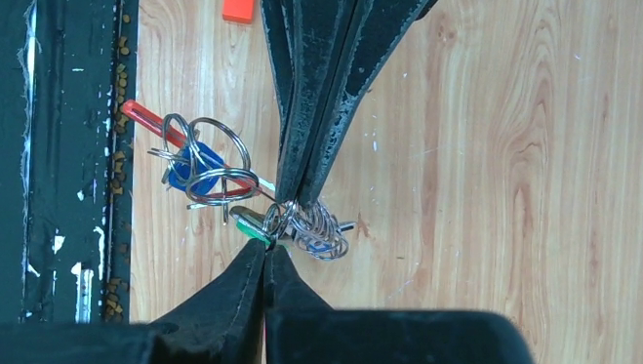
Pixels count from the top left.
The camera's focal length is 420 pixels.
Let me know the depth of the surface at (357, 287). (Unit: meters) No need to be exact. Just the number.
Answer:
0.38
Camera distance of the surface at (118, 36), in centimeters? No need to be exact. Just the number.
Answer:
34
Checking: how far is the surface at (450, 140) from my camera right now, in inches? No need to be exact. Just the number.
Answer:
16
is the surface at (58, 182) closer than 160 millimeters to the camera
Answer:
No.
